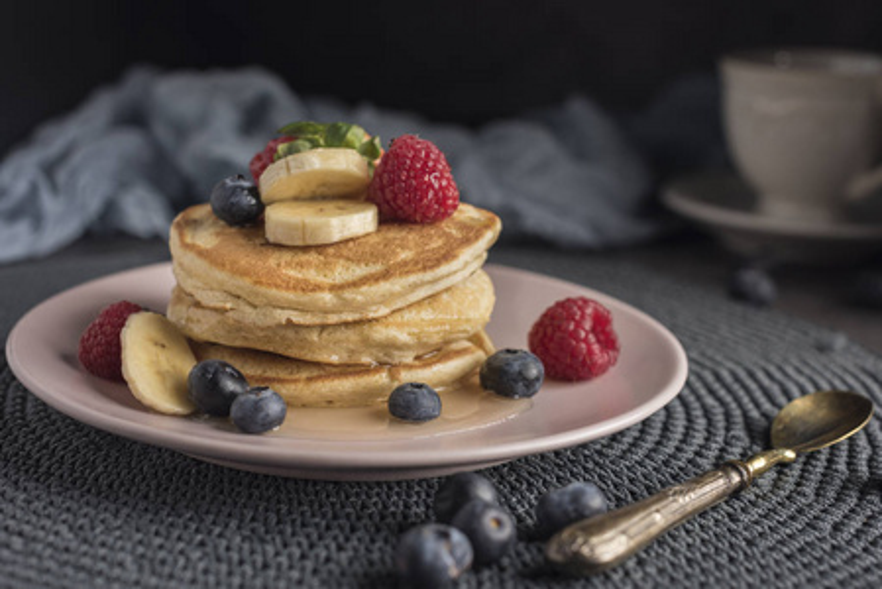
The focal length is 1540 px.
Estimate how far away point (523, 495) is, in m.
0.359
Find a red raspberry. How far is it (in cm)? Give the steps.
Location: (574, 340)
Opposite edges: (531, 332), (617, 346)
Apparent size = √((617 - 531)² + (346 - 332)²) = 87 px
Real size ≈ 2.3 cm
Distance from the camera = focal length × real size / apparent size = 1540 × 2.3 / 87 = 40.7 cm
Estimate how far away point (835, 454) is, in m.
0.389
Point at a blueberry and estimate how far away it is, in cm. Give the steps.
Location: (568, 507)
Opposite edges: (537, 521), (602, 491)
Apparent size = √((602 - 537)² + (521 - 491)²) = 72 px
Real size ≈ 1.6 cm
Distance from the camera = focal length × real size / apparent size = 1540 × 1.6 / 72 = 34.2 cm
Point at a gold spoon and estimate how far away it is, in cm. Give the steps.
Location: (708, 489)
Opposite edges: (554, 564), (865, 399)
Apparent size = √((865 - 554)² + (564 - 399)²) = 352 px
Real size ≈ 7.9 cm
Distance from the camera = focal length × real size / apparent size = 1540 × 7.9 / 352 = 34.6 cm
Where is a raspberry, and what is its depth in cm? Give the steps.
Location: (413, 183)
Opposite edges: (385, 154), (446, 216)
Apparent size = √((446 - 385)² + (216 - 154)²) = 87 px
Real size ≈ 2.2 cm
Distance from the camera = focal length × real size / apparent size = 1540 × 2.2 / 87 = 38.9 cm
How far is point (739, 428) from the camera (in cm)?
40.2
